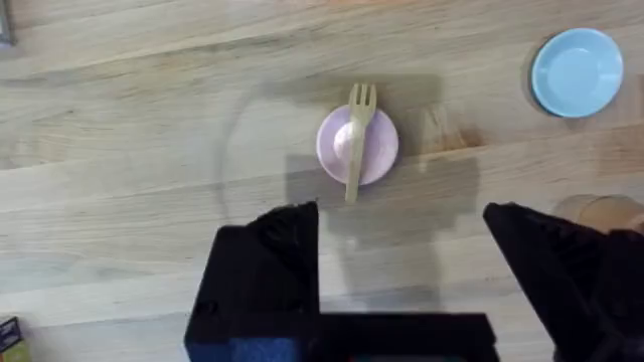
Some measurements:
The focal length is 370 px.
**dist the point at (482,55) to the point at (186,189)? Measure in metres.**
roughly 0.324 m

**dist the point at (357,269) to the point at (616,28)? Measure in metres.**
roughly 0.334 m

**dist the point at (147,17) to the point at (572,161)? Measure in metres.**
roughly 0.441 m

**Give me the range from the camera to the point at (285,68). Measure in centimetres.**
roughly 36.2 cm

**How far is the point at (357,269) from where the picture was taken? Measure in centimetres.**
roughly 38.9 cm

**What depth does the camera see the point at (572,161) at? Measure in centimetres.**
roughly 35.8 cm

